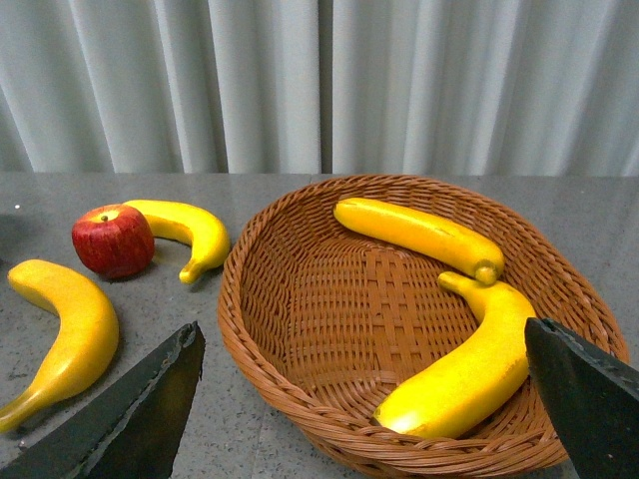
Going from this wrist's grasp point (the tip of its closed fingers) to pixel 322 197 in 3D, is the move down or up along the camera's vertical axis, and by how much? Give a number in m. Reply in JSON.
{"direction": "up", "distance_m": 0.073}

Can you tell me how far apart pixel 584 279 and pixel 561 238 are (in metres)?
0.214

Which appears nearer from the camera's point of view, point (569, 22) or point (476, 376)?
point (476, 376)

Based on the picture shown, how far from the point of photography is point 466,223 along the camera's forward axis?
40.7 centimetres

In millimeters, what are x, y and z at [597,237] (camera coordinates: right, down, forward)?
(332, -9, 470)

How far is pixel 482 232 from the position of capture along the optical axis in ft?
1.279

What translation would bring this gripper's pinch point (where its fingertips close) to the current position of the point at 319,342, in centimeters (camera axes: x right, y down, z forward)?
(-0.9, 5.2, 20.1)

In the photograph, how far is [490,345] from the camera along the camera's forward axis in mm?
250

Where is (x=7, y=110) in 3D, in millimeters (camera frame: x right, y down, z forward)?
(-507, -218, 639)

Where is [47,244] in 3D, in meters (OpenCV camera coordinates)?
(-0.318, 0.001, 0.460)

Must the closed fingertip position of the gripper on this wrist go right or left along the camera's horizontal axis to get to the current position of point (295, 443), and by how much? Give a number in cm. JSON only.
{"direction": "left", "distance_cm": 2.3}

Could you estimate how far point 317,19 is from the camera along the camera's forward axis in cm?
54.0

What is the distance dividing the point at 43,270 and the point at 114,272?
57 mm

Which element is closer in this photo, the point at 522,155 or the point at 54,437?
the point at 54,437

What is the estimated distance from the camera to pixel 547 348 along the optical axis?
0.091m

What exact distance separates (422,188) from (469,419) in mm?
271

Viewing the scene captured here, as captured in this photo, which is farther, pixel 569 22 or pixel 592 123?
pixel 592 123

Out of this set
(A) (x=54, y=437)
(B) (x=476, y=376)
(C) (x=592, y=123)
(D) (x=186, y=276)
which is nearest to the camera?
(A) (x=54, y=437)

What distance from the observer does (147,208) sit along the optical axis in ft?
1.498

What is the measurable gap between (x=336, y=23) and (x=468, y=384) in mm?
501

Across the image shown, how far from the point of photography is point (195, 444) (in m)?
0.244

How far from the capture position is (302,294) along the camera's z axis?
35.3 cm

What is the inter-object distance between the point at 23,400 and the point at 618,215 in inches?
25.91

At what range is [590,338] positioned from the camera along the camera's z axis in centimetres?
24.2

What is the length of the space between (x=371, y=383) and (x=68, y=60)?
66.5 cm

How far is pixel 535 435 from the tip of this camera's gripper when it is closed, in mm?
131

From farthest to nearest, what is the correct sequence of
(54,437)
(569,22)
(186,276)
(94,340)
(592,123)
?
(592,123), (569,22), (186,276), (94,340), (54,437)
